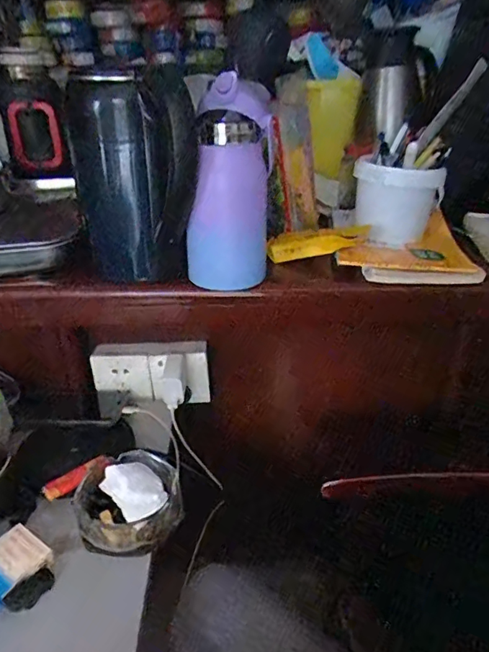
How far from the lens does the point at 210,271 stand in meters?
0.61

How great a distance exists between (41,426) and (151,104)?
0.43 metres

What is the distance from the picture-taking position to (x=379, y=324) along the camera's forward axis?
0.64 m

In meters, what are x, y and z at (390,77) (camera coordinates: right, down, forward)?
(0.286, -0.486, 0.951)

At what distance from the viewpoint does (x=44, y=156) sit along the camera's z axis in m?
0.93

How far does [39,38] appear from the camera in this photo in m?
2.42

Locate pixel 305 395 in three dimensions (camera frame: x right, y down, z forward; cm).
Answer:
(9.3, 10.7, 74.8)

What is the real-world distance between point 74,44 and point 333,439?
255.7 cm

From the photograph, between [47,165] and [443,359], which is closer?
[443,359]

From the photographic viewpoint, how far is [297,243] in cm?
64.9

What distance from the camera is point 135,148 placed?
1.815ft

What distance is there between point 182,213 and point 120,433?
1.032 ft

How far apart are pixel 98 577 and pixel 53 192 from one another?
655 mm

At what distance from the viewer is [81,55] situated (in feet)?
8.23

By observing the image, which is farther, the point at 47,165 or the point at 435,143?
the point at 47,165

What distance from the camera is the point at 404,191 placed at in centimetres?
65.9

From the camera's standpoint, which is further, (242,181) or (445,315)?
(445,315)

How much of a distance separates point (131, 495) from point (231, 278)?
0.28 metres

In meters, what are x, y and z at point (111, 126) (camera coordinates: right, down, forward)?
(-0.154, -0.230, 0.561)

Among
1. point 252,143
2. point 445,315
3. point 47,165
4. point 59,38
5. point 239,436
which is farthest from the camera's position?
point 59,38

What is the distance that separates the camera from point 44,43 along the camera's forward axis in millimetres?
2442

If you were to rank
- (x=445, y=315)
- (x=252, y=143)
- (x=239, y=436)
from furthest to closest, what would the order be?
(x=239, y=436) > (x=445, y=315) > (x=252, y=143)

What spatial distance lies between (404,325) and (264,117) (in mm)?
312
